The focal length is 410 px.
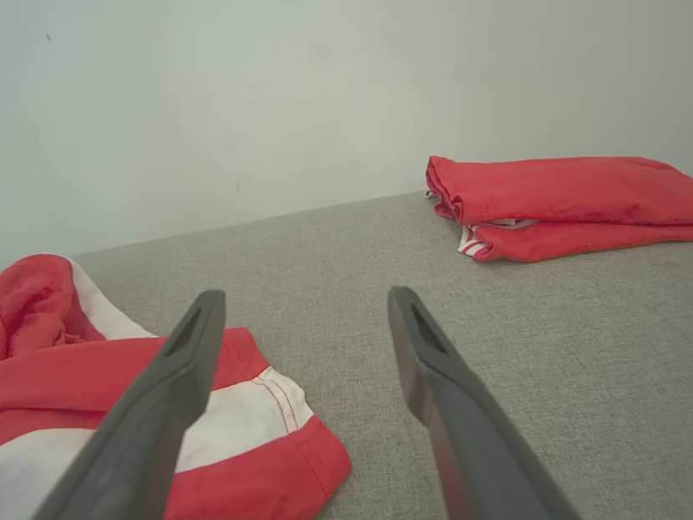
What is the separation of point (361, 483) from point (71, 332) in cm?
21.8

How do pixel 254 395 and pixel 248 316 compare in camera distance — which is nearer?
pixel 254 395

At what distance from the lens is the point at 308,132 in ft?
1.999

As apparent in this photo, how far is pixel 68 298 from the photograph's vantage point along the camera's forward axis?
0.275 metres

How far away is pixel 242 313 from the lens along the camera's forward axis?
11.38 inches

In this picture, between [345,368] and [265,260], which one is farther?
[265,260]

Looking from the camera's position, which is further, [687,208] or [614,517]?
[687,208]

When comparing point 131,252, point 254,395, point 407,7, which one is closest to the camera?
point 254,395

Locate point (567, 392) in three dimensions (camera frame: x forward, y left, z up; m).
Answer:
(0.204, -0.109, -0.066)

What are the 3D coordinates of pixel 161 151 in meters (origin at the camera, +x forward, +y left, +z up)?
(0.600, 0.273, 0.160)

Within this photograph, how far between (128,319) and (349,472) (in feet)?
0.644

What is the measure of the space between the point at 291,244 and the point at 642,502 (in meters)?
0.300

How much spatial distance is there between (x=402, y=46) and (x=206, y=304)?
568 millimetres

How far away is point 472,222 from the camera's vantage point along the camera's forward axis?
1.050 ft

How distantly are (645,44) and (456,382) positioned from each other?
0.713 m

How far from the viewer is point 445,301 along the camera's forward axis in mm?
274

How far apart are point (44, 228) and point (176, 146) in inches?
10.35

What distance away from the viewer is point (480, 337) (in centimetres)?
24.1

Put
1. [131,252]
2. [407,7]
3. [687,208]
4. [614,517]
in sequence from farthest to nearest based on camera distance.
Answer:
[407,7] > [131,252] > [687,208] > [614,517]

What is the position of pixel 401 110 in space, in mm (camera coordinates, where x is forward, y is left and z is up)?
(607, -76, 212)

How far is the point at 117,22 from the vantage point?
527 millimetres

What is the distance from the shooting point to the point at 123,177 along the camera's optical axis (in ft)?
2.001

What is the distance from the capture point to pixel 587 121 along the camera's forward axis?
63.3 centimetres
